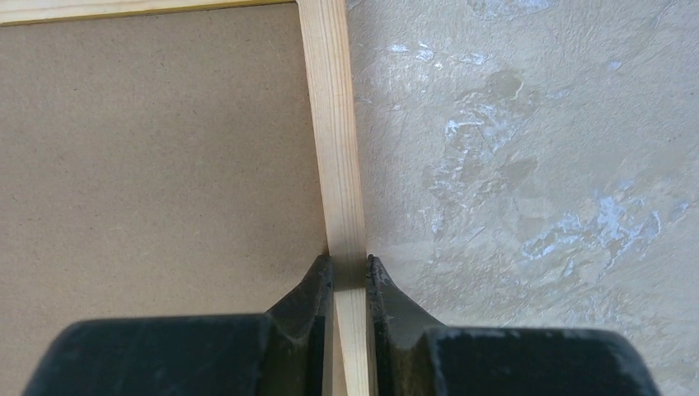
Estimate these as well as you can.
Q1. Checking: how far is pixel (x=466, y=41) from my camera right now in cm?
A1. 13.2

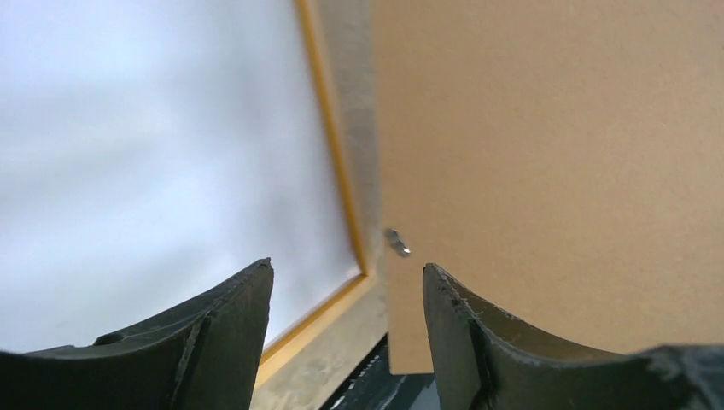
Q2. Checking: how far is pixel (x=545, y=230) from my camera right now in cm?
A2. 22.3

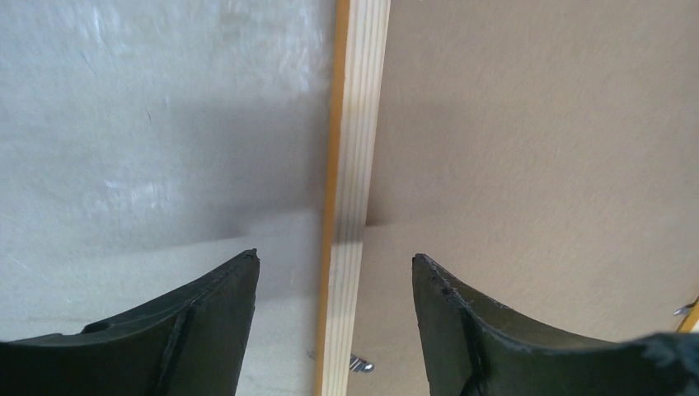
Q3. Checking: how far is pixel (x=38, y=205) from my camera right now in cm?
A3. 13.1

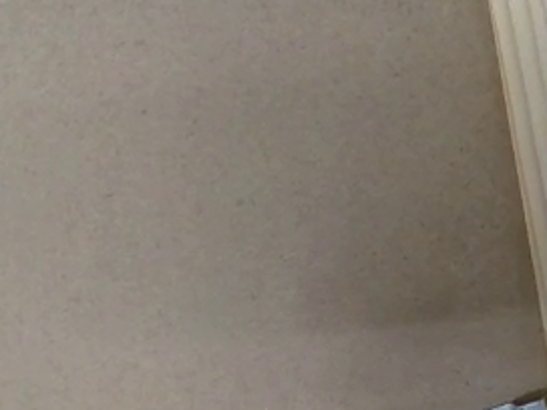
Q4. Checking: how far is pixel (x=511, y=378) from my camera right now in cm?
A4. 17.6

